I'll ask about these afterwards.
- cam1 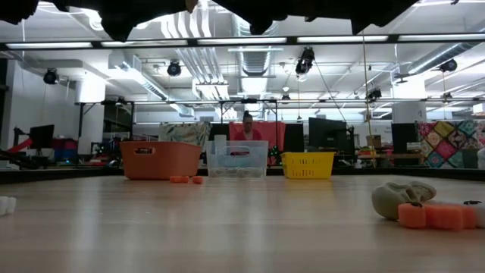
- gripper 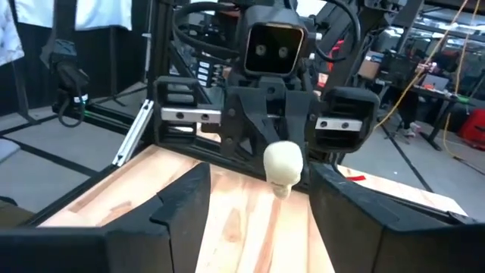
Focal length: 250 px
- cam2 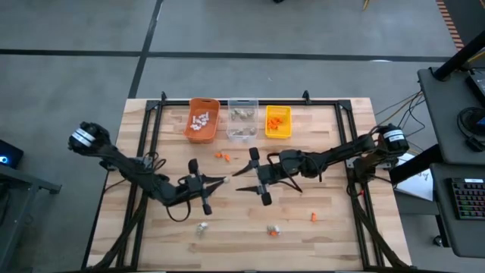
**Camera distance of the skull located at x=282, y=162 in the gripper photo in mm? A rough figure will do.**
132

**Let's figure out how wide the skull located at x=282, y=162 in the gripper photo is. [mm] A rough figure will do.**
21

